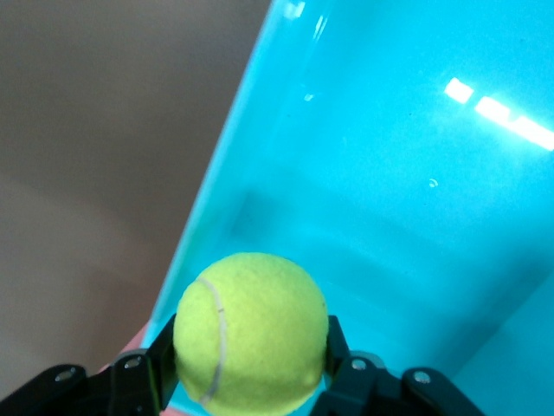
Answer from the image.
Of point column 260, row 371 and point column 436, row 19, which one is farther from the camera?
Farther: point column 436, row 19
Which one is deeper in the image, point column 111, row 281 or point column 532, row 211?
Point column 111, row 281 is further away.
Which one is less deep in the scene, point column 237, row 128 or point column 312, row 269?
It looks like point column 237, row 128 is nearer.
So how far is point column 111, row 281 from point column 532, row 211, in cm? Roughly is fine.
Best guess: 33 cm.
How much distance separates the camera from point column 531, row 126, in cm? Roughly is fine.
Maybe 21 cm.
How far off is point column 531, row 126 from point column 237, row 128, in cm? Roughly is fine.
I get 19 cm.
